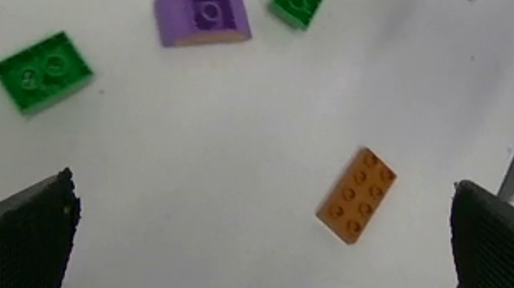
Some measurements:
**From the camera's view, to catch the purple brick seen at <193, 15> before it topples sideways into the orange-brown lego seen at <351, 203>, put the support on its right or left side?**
right

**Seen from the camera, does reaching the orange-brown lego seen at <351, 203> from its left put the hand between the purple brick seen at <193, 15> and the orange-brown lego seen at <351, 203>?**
yes

